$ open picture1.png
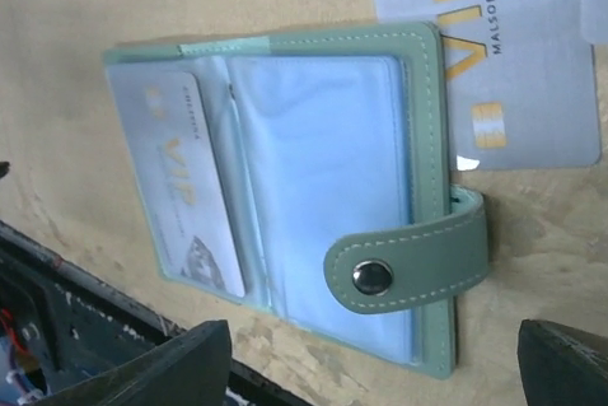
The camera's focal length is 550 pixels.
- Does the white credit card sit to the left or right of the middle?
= left
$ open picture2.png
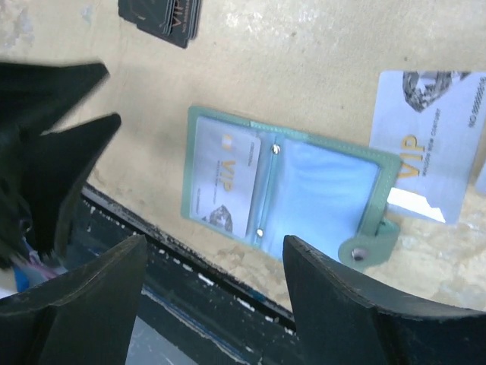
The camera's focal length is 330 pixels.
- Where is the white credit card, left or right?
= right
